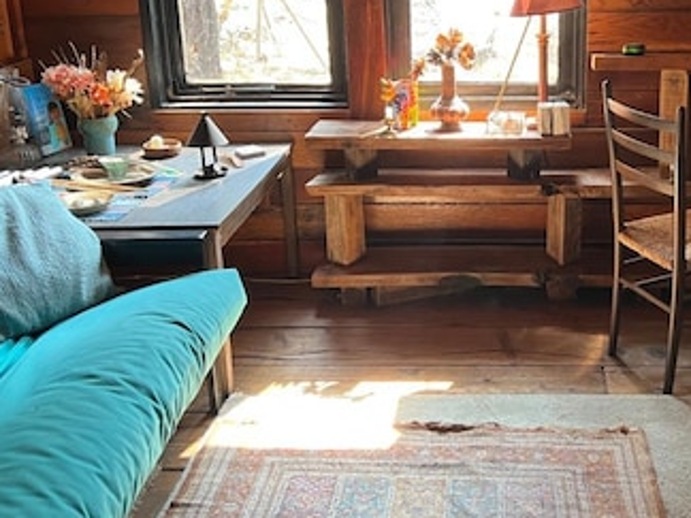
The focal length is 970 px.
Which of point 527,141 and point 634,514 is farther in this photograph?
point 527,141

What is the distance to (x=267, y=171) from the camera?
319 centimetres

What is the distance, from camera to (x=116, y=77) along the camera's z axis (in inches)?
131

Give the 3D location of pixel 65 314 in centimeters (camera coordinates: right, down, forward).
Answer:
(-68, 13, 252)

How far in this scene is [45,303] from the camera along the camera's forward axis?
2476 mm

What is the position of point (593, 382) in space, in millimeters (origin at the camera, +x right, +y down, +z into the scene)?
(732, 366, 2829)

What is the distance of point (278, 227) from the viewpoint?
3.74 m

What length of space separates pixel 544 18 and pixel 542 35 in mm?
62

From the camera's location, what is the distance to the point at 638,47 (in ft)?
10.5

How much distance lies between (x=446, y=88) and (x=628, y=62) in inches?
24.8

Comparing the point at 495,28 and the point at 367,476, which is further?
the point at 495,28

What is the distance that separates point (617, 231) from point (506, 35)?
3.03 feet

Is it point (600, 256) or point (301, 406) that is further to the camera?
point (600, 256)

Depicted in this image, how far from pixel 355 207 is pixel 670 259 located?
3.91 ft

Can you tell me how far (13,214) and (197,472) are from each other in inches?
30.6

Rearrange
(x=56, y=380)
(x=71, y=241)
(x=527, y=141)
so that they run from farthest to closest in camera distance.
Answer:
(x=527, y=141)
(x=71, y=241)
(x=56, y=380)

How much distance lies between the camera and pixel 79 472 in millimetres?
1837

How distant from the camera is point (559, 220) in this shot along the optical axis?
329 cm

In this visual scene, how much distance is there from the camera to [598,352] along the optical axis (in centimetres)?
302

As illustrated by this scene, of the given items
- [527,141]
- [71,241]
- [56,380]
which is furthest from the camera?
[527,141]

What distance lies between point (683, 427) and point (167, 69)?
2.21m

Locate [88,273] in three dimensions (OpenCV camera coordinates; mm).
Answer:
(-638, 33, 2565)

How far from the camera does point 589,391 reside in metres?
2.78
